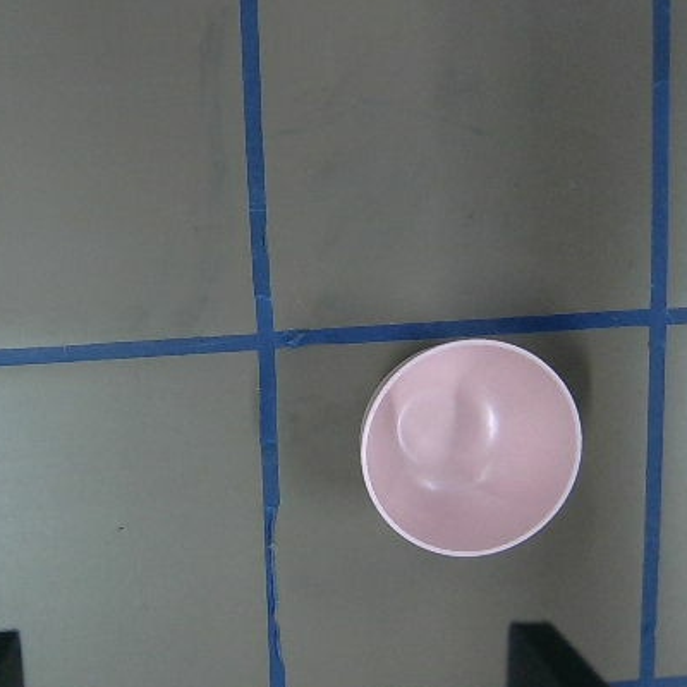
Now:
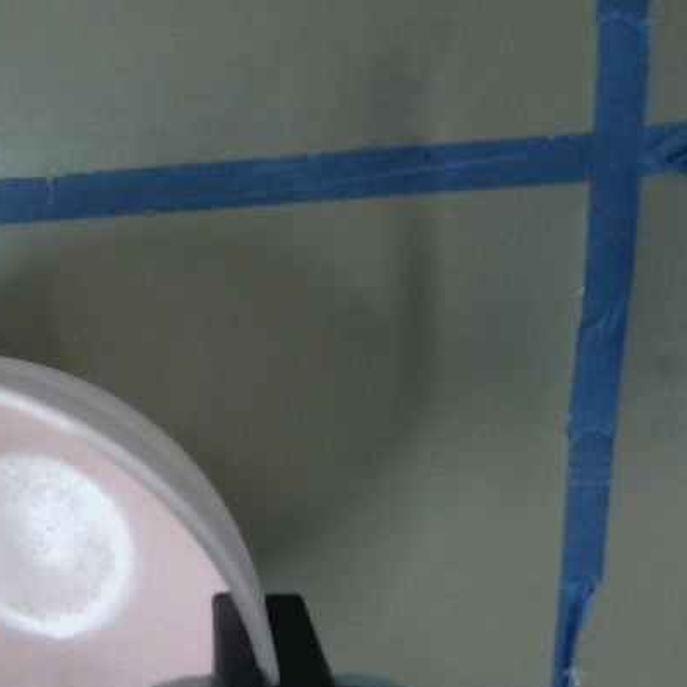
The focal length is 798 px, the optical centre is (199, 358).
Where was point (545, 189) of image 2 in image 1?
[248, 351]
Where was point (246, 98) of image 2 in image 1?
[139, 317]
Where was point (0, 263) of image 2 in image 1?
[41, 378]
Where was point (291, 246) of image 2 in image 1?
[156, 371]
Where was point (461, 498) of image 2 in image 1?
[227, 473]
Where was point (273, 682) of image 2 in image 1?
on the gripper
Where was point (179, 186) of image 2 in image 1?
[114, 349]
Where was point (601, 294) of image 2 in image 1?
[272, 390]
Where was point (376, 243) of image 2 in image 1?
[189, 370]
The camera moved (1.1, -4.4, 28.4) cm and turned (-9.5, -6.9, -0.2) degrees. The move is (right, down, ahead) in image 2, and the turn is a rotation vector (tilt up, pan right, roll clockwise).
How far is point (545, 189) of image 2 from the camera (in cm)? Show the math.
Same point in image 1: (248, 351)
Lens distortion: small
With the camera's turn undone = (248, 351) rotated by (9.5, 6.9, 0.2) degrees = (348, 216)
Disparity in x = 348 - 545 = -197 px
Pixels from centre = 348 - 199 = 149 px
Depth = (focal length × move right - pixels from centre × move ahead) / disparity = (798 × 1.1 - 149 × 28.4) / (-197) = (877.8 - 4231.6) / (-197) = -3353.8 / (-197) = 17.0 cm
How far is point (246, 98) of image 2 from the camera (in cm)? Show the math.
Same point in image 1: (139, 317)
Lens distortion: small
With the camera's turn undone = (139, 317) rotated by (9.5, 6.9, 0.2) degrees = (236, 182)
Disparity in y = 182 - 98 = 84 px
Pixels from centre = 182 - 358 = -176 px
Depth = (focal length × move down - pixels from centre × move ahead) / disparity = (798 × (-4.4) - (-176) × 28.4) / 84 = (-3511.2 - (-4998.4)) / 84 = 1487.2 / 84 = 17.7 cm
